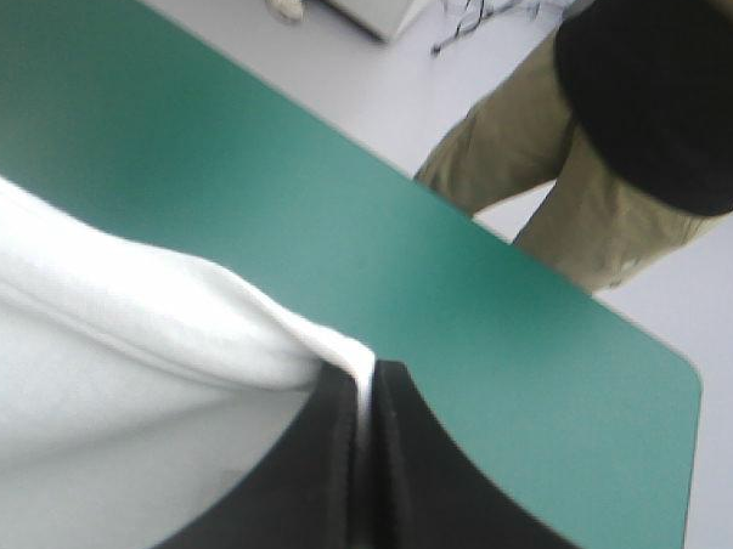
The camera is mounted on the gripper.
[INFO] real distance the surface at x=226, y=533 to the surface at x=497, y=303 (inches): 23.9
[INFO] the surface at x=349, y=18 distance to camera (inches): 78.7
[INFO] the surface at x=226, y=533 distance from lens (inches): 2.6
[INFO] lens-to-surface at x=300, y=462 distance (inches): 3.3
